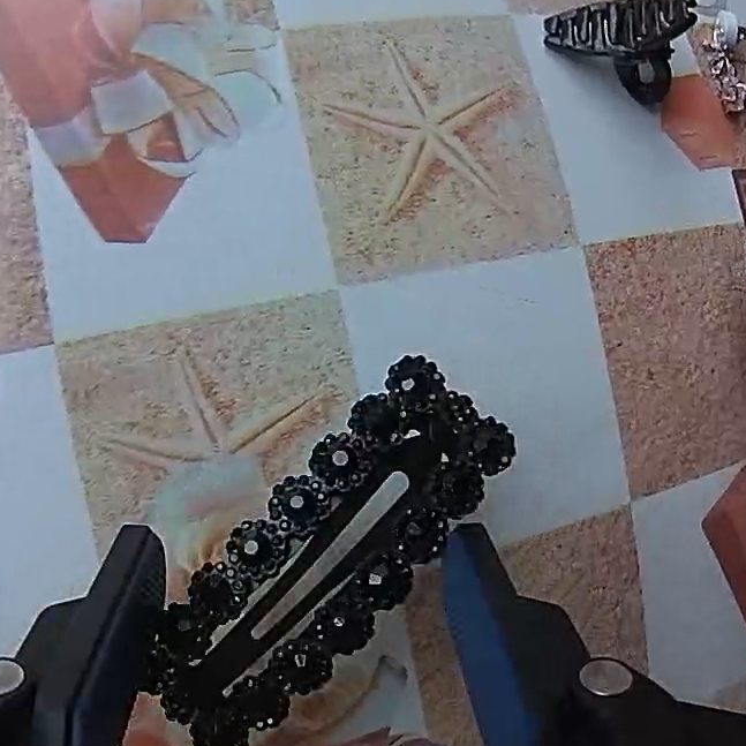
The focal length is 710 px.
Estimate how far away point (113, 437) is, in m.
0.152
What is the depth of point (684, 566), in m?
0.170
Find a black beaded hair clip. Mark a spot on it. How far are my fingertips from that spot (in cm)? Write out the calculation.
Where the fingertips would meet: pixel (302, 544), depth ≈ 13.1 cm
Black beaded hair clip: pixel (298, 588), depth ≈ 12.0 cm
Ahead = object depth - fingertip depth = 12.0 - 13.1 = -1.1 cm
Right of the fingertips ≈ -0.1 cm
Down from the fingertips ≈ 0.6 cm
Distance = sqrt(ahead^2 + right^2 + down^2) = sqrt((-1.1)^2 + (-0.1)^2 + 0.6^2) = 1.3 cm
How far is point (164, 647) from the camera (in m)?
0.118
